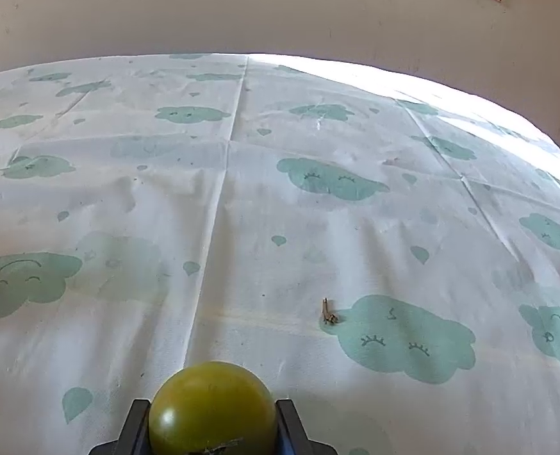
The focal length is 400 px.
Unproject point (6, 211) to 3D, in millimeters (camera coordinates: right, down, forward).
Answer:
(-164, -18, 199)

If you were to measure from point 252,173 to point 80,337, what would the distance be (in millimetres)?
149

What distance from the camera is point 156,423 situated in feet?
0.291

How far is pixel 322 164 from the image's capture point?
27.0 cm

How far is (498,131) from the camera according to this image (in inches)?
17.52

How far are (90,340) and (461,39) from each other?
1.019 metres

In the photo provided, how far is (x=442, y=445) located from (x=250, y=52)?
2.929ft

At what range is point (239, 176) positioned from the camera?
0.800 feet

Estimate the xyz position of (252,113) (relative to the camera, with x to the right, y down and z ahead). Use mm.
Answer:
(-22, -102, 341)

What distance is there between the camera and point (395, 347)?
15.1 cm

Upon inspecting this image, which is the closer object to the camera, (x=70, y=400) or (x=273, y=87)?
(x=70, y=400)

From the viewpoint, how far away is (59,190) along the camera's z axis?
0.718ft

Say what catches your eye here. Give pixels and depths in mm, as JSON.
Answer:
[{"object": "green tomato", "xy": [213, 413], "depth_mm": 87}]

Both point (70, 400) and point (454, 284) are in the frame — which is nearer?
point (70, 400)

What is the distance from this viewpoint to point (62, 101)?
0.366 meters

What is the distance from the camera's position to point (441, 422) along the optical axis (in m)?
0.124

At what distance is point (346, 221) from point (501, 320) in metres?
0.099
